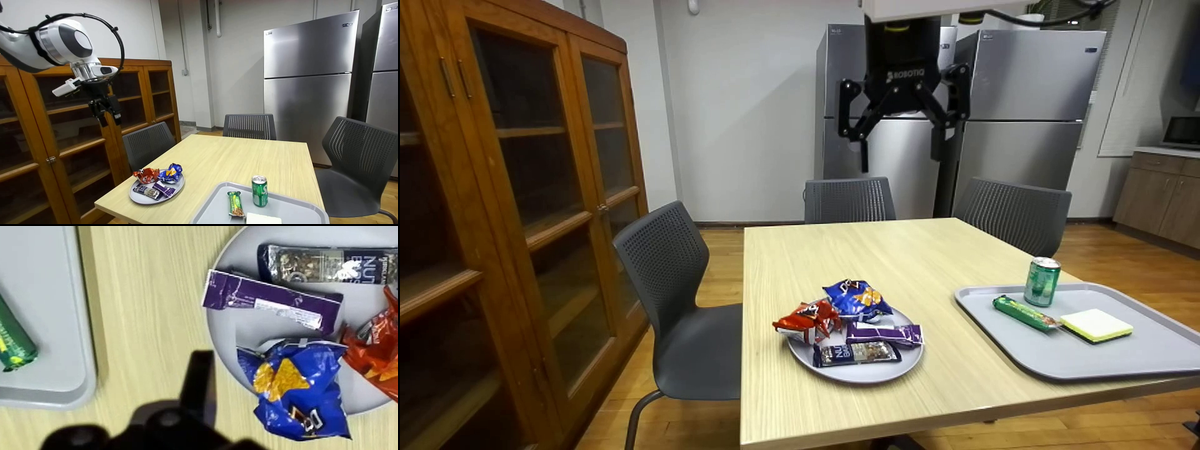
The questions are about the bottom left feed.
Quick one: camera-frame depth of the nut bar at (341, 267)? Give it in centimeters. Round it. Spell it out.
forty-nine centimetres
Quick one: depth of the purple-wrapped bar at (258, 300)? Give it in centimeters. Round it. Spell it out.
fifty-one centimetres
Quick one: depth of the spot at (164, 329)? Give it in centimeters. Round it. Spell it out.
sixty centimetres
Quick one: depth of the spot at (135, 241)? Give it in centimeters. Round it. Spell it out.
fifty-five centimetres
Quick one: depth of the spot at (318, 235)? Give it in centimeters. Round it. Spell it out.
fifty centimetres
